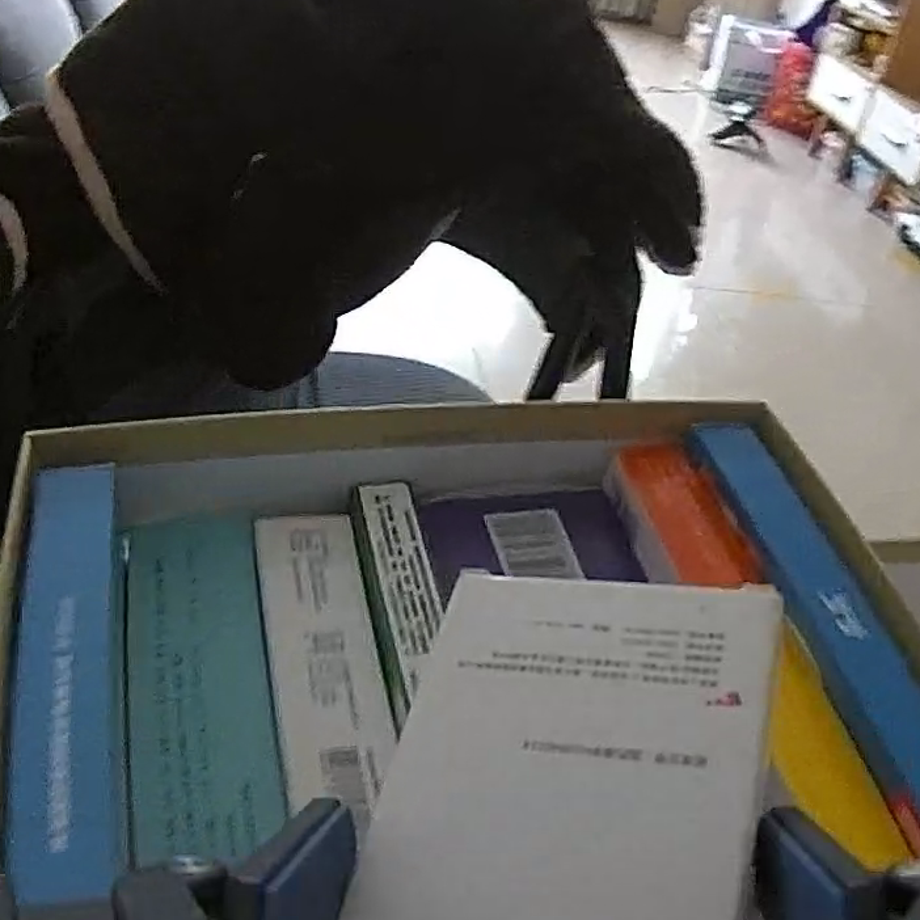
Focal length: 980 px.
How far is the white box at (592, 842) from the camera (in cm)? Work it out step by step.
Actual size ≈ 5.5 cm
Edge pixels: (375, 805), (750, 870)
Size in the image = √((750 − 375)² + (870 − 805)²) = 381 px
Distance = focal length × actual size / size in the image = 980 × 5.5 / 381 = 14.1 cm
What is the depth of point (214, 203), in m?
0.71
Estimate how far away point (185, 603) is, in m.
0.26
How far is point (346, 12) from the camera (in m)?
0.70
